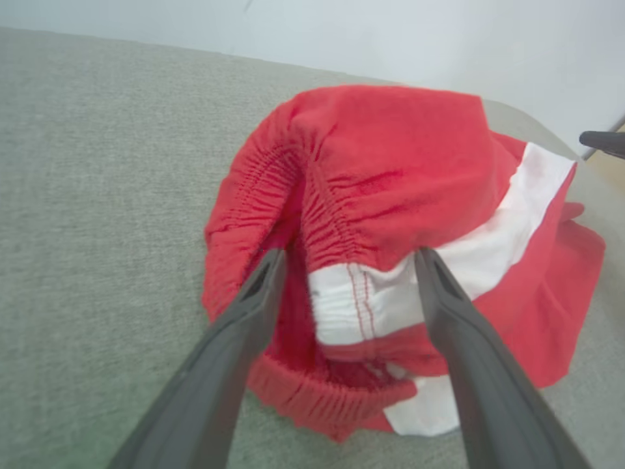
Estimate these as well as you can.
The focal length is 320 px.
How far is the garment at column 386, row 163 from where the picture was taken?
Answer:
10.8 centimeters or so.
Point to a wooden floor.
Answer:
I don't see the wooden floor anywhere in the frame.
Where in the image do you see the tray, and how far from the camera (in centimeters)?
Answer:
I don't see any tray in this image.
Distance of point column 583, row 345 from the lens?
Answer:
I'd say 18.8 centimeters.
